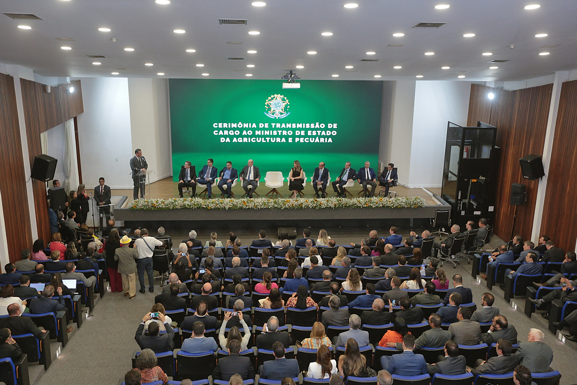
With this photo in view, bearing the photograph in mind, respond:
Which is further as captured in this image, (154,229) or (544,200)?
(154,229)

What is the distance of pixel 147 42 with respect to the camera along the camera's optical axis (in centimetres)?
608

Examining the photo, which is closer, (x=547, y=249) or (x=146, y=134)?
(x=547, y=249)

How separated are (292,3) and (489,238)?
8949 mm

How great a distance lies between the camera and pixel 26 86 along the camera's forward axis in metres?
9.55

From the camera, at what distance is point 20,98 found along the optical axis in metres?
9.12

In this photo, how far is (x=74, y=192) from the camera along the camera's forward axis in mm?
11281

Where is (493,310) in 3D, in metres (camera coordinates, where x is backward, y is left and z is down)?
(-5.98, -2.64, 1.52)

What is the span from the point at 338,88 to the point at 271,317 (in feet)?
41.1

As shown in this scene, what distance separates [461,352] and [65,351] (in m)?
5.22

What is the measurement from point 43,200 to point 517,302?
9775mm

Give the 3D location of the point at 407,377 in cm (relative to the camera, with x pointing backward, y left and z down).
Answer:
(-456, -117, 182)

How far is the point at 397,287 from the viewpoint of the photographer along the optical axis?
6.52m

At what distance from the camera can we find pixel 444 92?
14516 millimetres

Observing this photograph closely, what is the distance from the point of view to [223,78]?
555 inches

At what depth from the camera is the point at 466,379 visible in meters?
4.60

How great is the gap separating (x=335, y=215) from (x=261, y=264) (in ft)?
15.7

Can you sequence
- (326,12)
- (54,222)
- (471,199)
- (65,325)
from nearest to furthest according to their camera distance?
1. (326,12)
2. (65,325)
3. (54,222)
4. (471,199)

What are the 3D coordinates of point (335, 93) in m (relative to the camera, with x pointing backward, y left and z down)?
(-16.53, -1.69, -3.52)

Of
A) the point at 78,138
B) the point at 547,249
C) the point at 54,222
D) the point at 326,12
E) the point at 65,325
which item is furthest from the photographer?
the point at 78,138

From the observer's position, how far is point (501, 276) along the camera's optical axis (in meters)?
8.73

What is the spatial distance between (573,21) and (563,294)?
4347 mm
